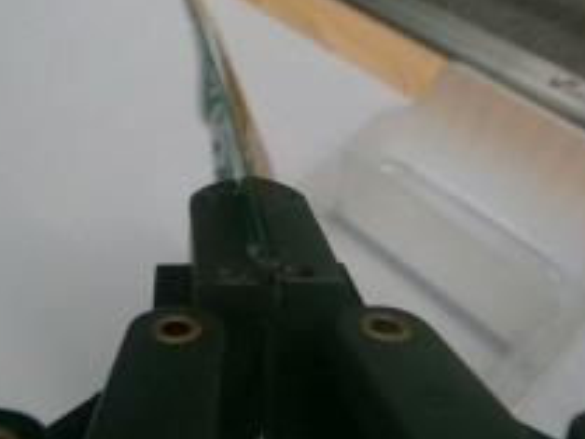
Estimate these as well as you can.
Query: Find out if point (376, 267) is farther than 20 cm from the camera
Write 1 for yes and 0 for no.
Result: 1
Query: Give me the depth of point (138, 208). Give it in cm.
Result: 39.7 cm, roughly.
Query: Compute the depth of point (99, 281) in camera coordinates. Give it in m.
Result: Approximately 0.371 m.
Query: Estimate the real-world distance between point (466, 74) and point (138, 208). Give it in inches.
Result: Roughly 8.4 in in a straight line.
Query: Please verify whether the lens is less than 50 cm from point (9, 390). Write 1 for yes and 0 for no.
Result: 1
